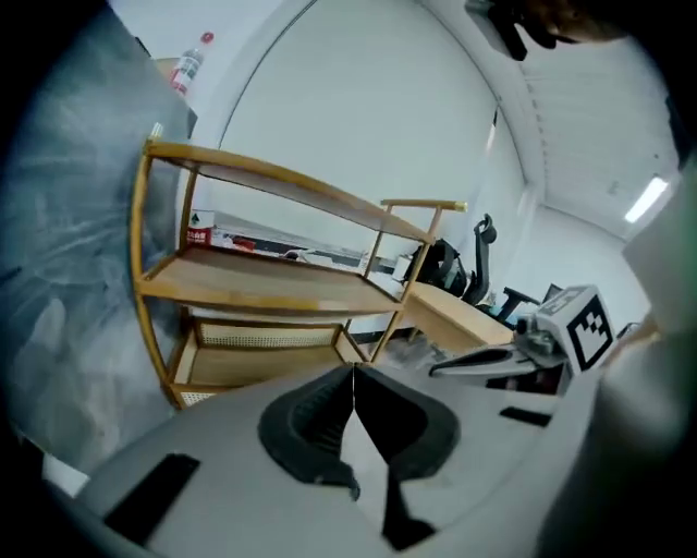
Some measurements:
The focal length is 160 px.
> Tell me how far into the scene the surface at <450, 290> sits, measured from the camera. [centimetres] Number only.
118.0
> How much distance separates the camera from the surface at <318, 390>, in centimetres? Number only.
7.0
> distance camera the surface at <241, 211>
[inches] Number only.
20.6
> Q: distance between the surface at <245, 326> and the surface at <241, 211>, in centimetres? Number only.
43.6
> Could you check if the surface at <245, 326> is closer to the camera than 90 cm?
Yes.
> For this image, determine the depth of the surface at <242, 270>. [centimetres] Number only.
38.9
